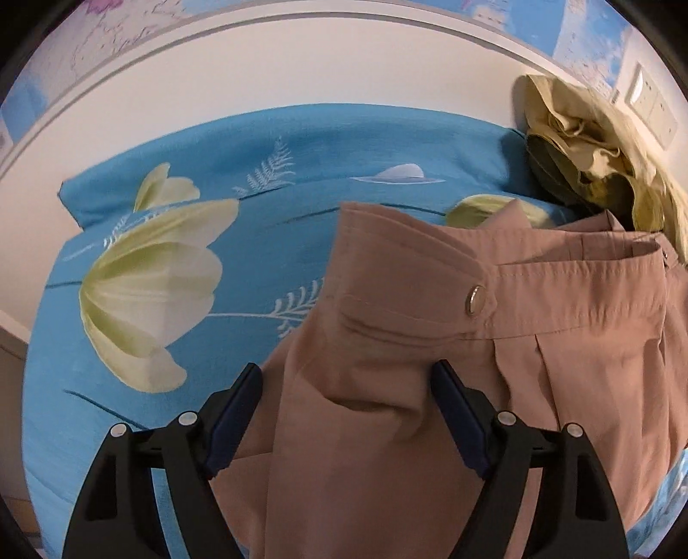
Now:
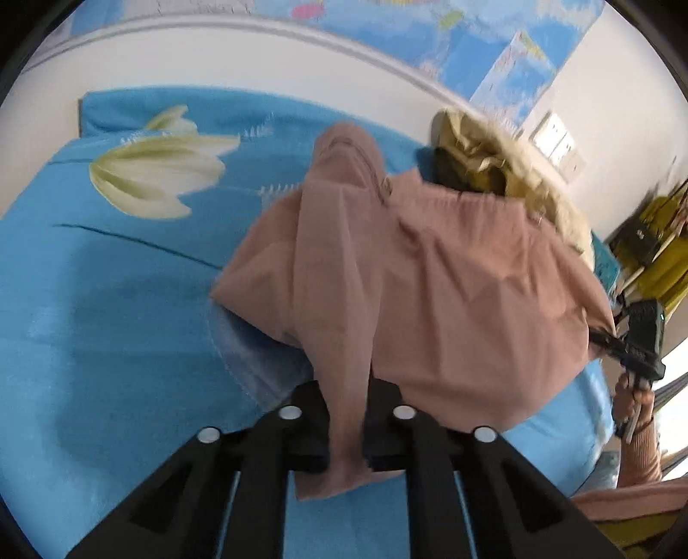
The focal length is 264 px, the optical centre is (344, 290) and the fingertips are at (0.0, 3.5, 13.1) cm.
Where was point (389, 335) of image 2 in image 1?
out of view
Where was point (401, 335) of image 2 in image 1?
out of view
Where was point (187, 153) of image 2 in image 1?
[171, 252]
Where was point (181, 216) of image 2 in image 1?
[175, 386]
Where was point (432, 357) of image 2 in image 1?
out of view
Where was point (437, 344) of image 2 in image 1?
out of view
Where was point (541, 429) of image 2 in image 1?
out of view
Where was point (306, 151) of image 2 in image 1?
[335, 196]
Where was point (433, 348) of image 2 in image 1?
out of view
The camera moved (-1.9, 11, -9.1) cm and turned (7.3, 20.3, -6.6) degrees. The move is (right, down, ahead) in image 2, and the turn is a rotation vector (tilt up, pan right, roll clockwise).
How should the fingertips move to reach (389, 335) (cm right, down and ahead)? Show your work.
Match in image 1: out of view, so can't triangulate
Estimated depth ~ 13.8 cm
Right of the camera = (x - centre x) * depth / focal length = (389 - 344) * 13.8 / 264 = 2.4 cm
Down from the camera = (y - centre y) * depth / focal length = (335 - 290) * 13.8 / 264 = 2.4 cm
Offset = (right, down, depth) - fingertips = (2.4, 2.4, 13.8) - (0.0, 3.5, 13.1) = (2.4, -1.1, 0.7) cm
Is that point where the fingertips would close? maybe
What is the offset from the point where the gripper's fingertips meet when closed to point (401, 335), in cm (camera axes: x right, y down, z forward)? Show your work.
Match in image 1: out of view, so can't triangulate
Estimated depth ~ 13.9 cm
Right of the camera = (x - centre x) * depth / focal length = (401 - 344) * 13.9 / 264 = 3.0 cm
Down from the camera = (y - centre y) * depth / focal length = (335 - 290) * 13.9 / 264 = 2.4 cm
Offset = (right, down, depth) - fingertips = (3.0, 2.4, 13.9) - (0.0, 3.5, 13.1) = (3.0, -1.1, 0.8) cm
Is that point where the fingertips would close? maybe
